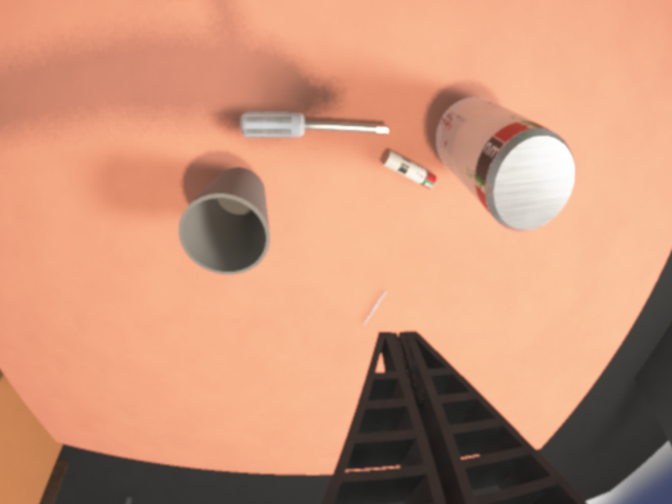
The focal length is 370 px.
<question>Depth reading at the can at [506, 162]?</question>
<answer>21.2 cm</answer>
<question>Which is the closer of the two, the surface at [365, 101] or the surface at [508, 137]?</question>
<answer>the surface at [508, 137]</answer>
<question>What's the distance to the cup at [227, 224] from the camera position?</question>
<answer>31.7 cm</answer>
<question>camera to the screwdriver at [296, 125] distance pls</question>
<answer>27.8 cm</answer>
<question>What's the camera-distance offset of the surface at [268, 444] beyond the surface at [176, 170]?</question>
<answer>26.2 cm</answer>
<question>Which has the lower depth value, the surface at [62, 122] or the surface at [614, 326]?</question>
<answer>the surface at [62, 122]</answer>
